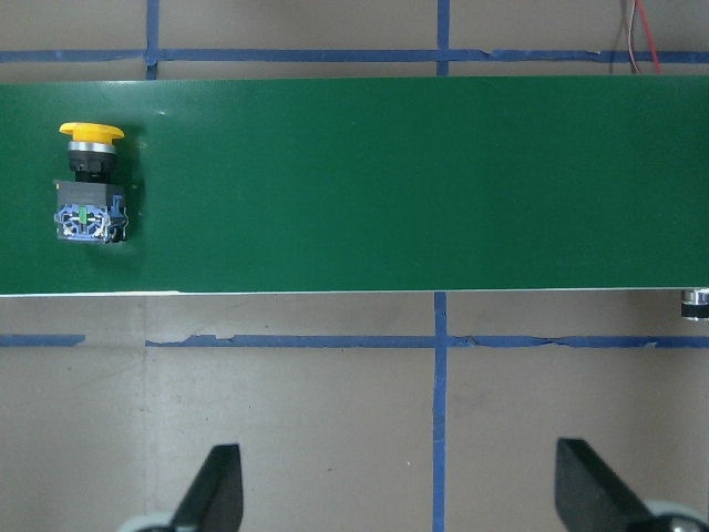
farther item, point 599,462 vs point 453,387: point 453,387
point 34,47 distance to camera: 43.1 centimetres
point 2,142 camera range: 36.5 centimetres
